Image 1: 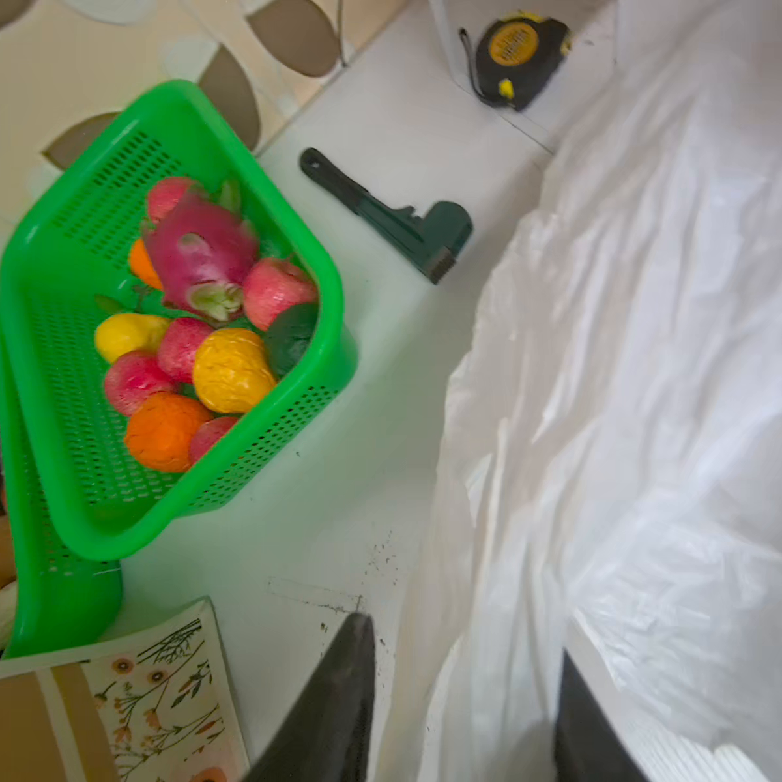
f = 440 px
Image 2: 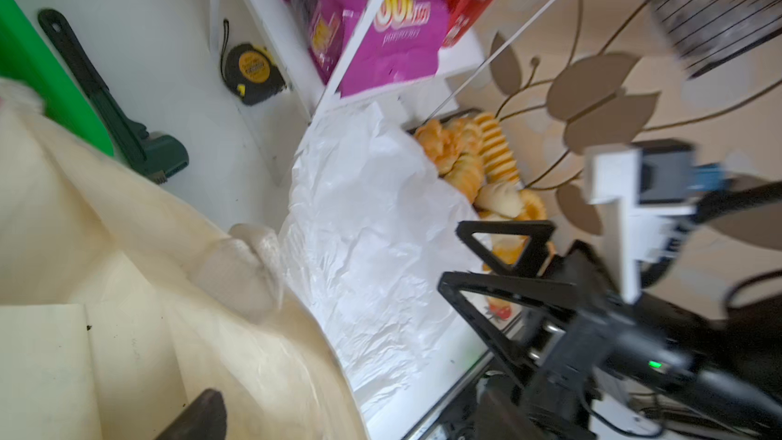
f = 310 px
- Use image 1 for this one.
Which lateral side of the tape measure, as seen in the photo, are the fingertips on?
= left
